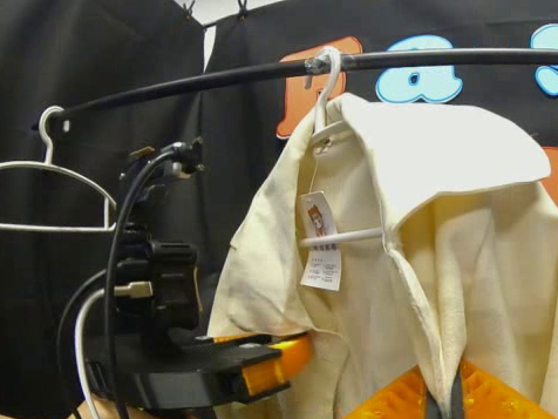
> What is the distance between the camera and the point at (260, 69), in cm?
about 39.7 centimetres
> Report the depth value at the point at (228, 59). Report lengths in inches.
about 52.9 inches
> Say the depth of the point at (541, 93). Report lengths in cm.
about 73.8 centimetres
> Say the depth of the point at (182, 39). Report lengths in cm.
about 128.8 centimetres
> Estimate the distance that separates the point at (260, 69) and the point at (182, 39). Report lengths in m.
about 1.111 metres
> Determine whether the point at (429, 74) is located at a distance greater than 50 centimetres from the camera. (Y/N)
Y
